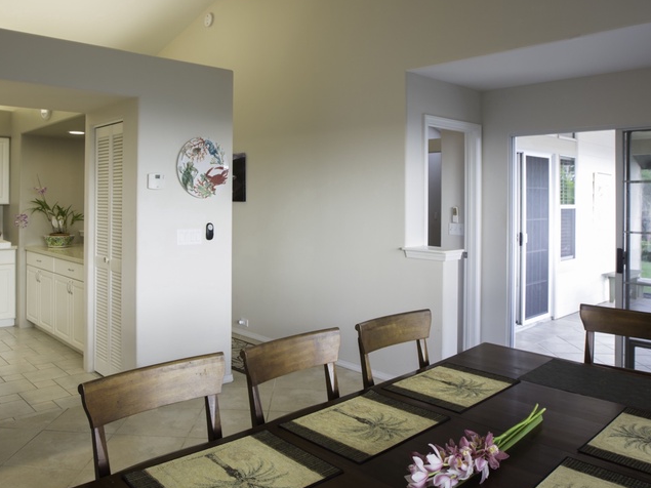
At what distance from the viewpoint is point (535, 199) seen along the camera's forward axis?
20.7 ft

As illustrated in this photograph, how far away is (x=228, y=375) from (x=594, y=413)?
126 inches

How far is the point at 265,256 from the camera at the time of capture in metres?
5.55

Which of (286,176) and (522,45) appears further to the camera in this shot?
(286,176)

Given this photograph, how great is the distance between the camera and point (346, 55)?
466cm

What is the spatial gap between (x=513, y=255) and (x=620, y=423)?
3.17 metres

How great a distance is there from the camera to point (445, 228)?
5228 mm

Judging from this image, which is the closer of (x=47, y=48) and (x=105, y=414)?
(x=105, y=414)

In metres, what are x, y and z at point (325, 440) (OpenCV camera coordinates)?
(0.00, 0.52, 1.47)

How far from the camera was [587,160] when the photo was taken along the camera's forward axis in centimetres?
722

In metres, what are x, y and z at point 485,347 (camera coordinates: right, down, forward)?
(0.68, 0.44, 2.42)

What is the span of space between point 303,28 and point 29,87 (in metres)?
2.47

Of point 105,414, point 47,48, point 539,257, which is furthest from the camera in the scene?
point 539,257

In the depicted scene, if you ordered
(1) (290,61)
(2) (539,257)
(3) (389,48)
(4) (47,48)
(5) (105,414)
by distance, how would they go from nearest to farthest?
(5) (105,414) → (4) (47,48) → (3) (389,48) → (1) (290,61) → (2) (539,257)

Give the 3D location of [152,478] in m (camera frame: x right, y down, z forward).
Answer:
(-0.40, 0.54, 1.26)

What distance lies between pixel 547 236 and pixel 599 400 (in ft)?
16.5

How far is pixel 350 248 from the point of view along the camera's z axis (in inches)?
185

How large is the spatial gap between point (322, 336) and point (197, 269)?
7.72 feet

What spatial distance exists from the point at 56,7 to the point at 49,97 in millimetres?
1828

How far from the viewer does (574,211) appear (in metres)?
6.98

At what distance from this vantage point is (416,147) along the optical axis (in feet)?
14.0

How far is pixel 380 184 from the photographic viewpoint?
4.42 metres
